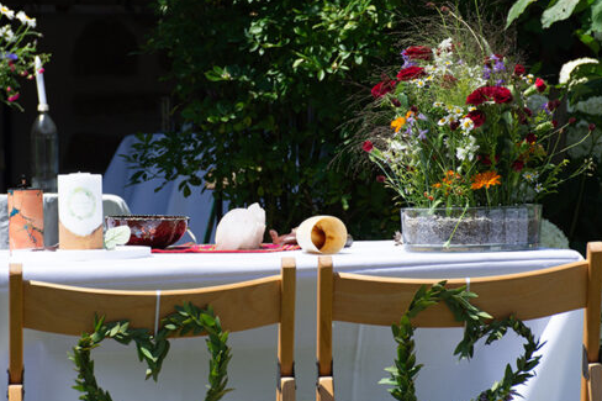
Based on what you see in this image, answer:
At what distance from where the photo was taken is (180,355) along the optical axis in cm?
482

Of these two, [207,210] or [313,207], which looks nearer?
[313,207]

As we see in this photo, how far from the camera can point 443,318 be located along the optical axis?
452cm

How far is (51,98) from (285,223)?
7.54 meters

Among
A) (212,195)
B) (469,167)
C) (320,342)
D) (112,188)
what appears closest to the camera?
(320,342)

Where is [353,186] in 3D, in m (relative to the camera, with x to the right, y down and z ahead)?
(0.18, -0.05, 8.39)

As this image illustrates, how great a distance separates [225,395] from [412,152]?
817 millimetres

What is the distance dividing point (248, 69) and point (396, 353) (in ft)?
10.6

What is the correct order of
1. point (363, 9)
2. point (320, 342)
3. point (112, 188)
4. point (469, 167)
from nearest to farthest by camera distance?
1. point (320, 342)
2. point (469, 167)
3. point (363, 9)
4. point (112, 188)

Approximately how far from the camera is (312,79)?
7.97 metres

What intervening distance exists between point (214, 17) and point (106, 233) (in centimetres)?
303

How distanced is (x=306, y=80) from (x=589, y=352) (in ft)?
11.0

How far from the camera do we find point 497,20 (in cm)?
856

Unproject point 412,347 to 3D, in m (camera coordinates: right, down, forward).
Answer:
(0.21, 0.27, 4.52)

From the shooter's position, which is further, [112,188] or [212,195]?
[112,188]

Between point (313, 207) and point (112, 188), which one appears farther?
point (112, 188)

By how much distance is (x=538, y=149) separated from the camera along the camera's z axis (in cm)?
550

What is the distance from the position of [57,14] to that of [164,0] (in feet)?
25.0

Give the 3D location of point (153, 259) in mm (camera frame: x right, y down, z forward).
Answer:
(-296, 119, 4845)

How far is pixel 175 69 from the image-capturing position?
336 inches

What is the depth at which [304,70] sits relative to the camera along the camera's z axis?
7879 mm

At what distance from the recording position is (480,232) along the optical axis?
5352mm

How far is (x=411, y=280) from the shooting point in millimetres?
4448
